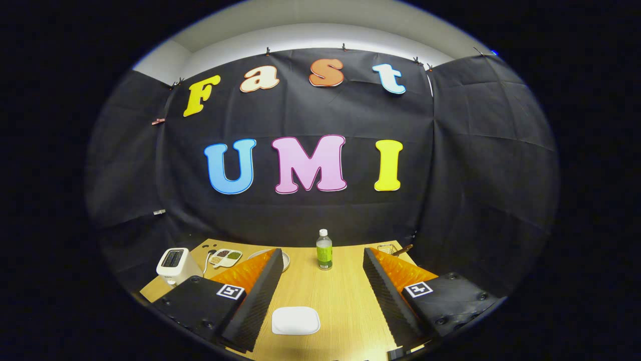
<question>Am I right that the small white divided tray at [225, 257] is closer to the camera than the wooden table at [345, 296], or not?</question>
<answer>no</answer>
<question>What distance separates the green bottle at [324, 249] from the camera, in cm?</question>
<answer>57.2 cm</answer>
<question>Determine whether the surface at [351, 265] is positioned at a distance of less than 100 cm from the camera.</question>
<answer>yes</answer>
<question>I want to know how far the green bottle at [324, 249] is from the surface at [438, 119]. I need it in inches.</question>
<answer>41.3 in</answer>
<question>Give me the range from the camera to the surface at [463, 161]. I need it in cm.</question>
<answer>64.6 cm</answer>
